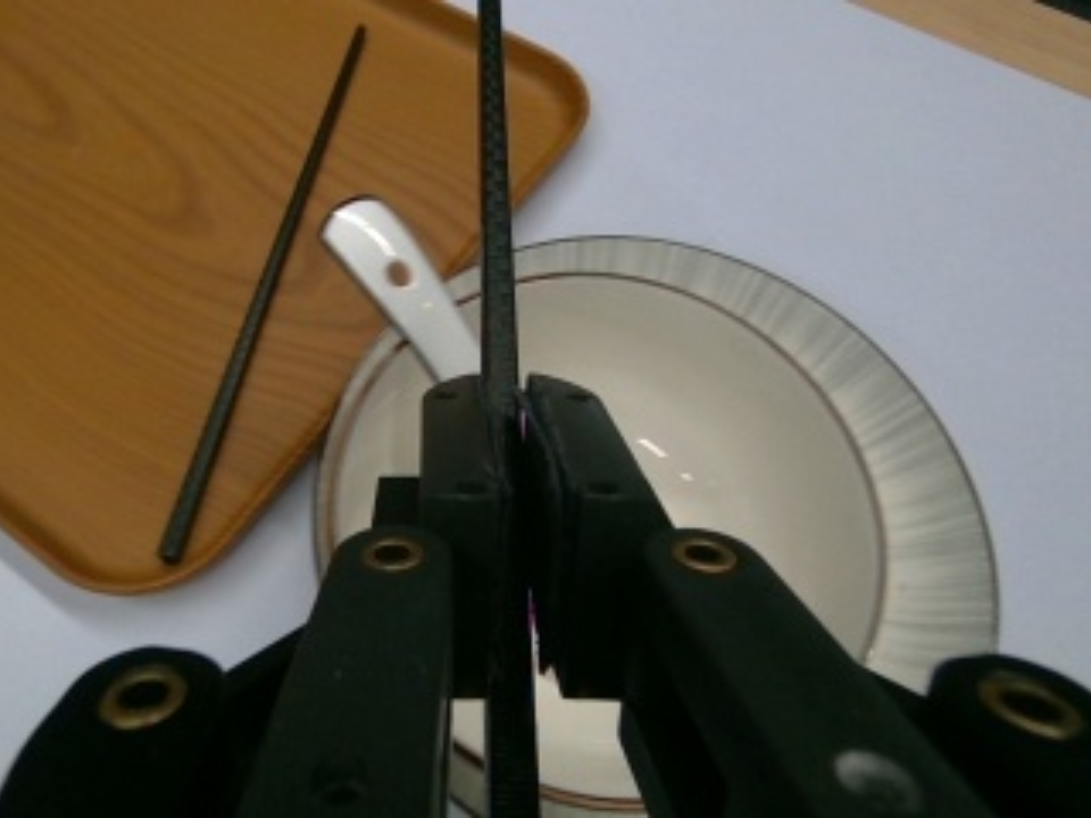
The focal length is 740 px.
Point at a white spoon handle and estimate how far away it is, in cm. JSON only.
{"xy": [373, 243], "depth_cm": 16.5}
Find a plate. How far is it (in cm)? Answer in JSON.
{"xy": [779, 424], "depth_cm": 23.0}
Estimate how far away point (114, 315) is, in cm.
25.3
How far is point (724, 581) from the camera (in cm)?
6.7
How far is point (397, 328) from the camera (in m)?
0.166
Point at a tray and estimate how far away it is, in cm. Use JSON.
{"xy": [11, 165], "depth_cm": 28.2}
